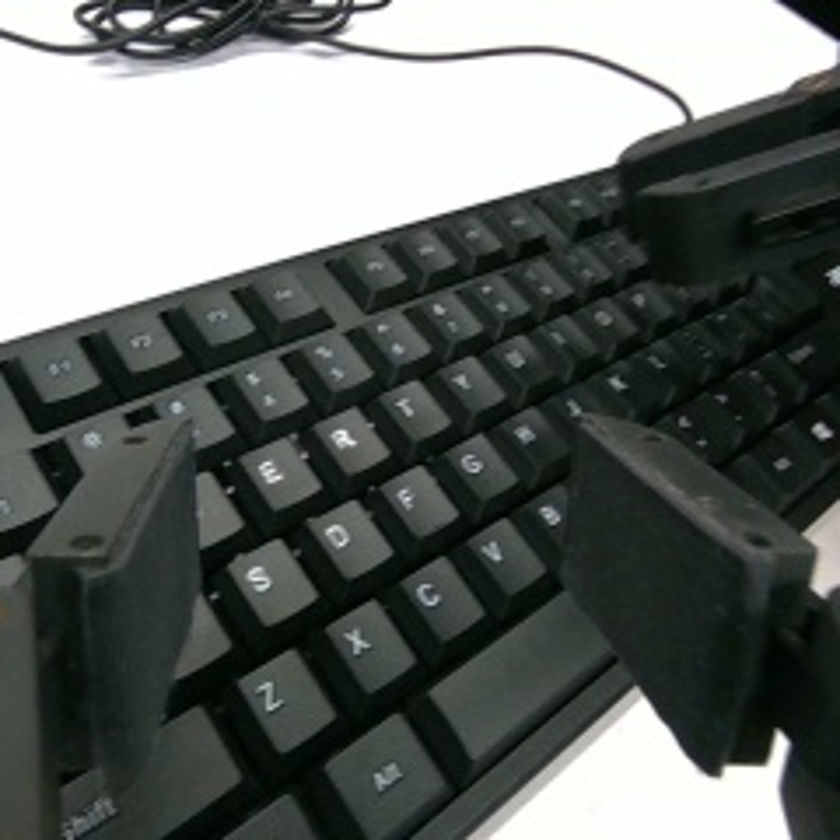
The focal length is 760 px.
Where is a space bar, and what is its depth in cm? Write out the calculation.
Location: (477, 712)
Opposite edges: (483, 652), (538, 721)
Size in the image = sqrt((538 - 483)^2 + (721 - 652)^2) = 88 px
True size ≈ 1.6 cm
Distance from the camera = focal length * true size / size in the image = 760 * 1.6 / 88 = 13.8 cm
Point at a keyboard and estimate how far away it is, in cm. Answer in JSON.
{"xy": [383, 369], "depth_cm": 18.2}
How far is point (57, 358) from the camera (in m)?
0.156
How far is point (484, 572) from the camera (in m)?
0.156
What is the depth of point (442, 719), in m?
0.137
